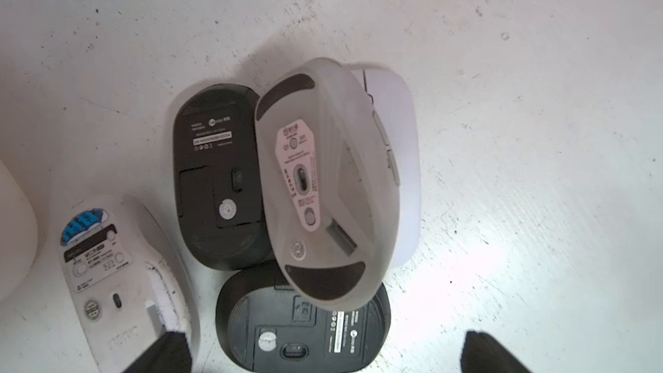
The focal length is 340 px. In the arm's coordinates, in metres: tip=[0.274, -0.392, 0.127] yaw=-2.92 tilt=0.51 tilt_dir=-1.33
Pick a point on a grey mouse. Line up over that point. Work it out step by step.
Grey mouse: at (329, 182)
Where the gripper would land: (324, 292)
Offset right in the picture ≈ 0.003 m
Offset up in the picture ≈ 0.043 m
Picture right, in the arm's axes = (cos(yaw), sin(yaw)) = (cos(-2.92), sin(-2.92)) = (-0.976, -0.220)
Picture up, in the arm's axes = (-sin(yaw), cos(yaw)) = (0.220, -0.976)
Move = offset right · picture right + offset up · picture up = 0.003 · (-0.976, -0.220) + 0.043 · (0.220, -0.976) = (0.007, -0.043) m
Goal = tip + move = (0.274, -0.392) + (0.007, -0.043) = (0.281, -0.435) m
Distance to move = √(0.007² + (-0.043)²) = 0.044 m
Lined up already (within 0.02 m)? 0.044 ≥ 0.02, so no
